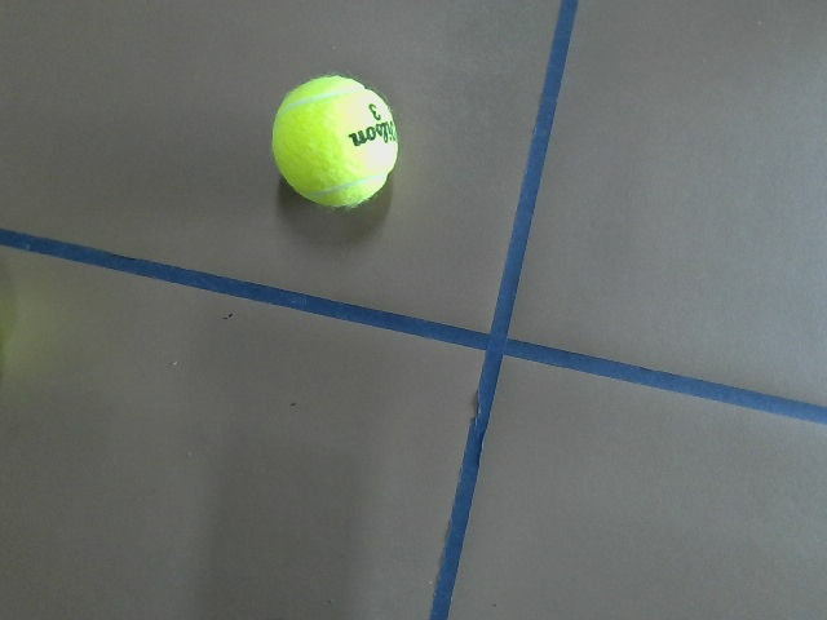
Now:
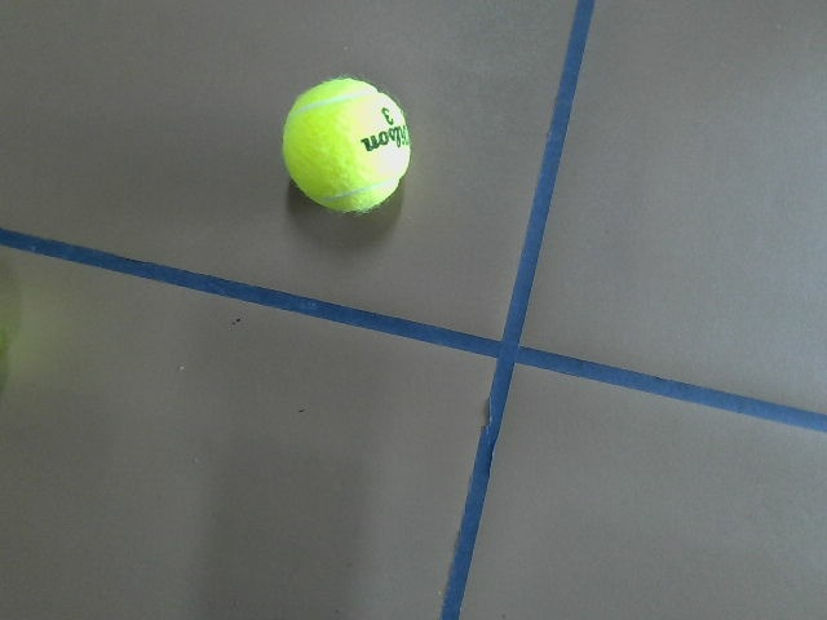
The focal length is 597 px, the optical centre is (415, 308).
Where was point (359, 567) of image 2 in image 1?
[351, 559]
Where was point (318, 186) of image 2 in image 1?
[307, 181]
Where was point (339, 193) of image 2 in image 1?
[327, 187]
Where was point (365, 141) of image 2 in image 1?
[352, 136]
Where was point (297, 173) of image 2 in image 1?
[287, 168]
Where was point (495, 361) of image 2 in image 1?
[483, 353]
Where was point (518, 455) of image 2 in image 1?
[507, 446]
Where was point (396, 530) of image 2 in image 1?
[387, 521]
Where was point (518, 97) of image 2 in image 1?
[504, 94]
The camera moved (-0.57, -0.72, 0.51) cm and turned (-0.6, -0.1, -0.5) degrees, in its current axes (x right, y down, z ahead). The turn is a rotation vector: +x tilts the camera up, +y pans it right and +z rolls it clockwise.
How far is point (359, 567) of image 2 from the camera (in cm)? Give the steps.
Same point in image 1: (351, 559)
Lens distortion: small
With the camera's turn undone = (351, 559) rotated by (0.6, 0.1, 0.5) degrees = (350, 551)
Disparity in y = 551 − 567 = -16 px
Pixels from centre = 551 − 308 = 243 px
Depth = (focal length × move down − pixels from centre × move ahead) ÷ disparity = (597 × (-0.72) − 243 × 0.51) ÷ (-16) = (-429.84 − 123.93) ÷ (-16) = -553.77 ÷ (-16) = 34.6 cm
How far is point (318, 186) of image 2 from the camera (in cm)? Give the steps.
Same point in image 1: (307, 181)
Lens distortion: small
With the camera's turn undone = (307, 181) rotated by (0.6, 0.1, 0.5) degrees = (309, 174)
Disparity in y = 174 − 186 = -12 px
Pixels from centre = 174 − 308 = -134 px
Depth = (focal length × move down − pixels from centre × move ahead) ÷ disparity = (597 × (-0.72) − (-134) × 0.51) ÷ (-12) = (-429.84 − (-68.34)) ÷ (-12) = -361.5 ÷ (-12) = 30.1 cm
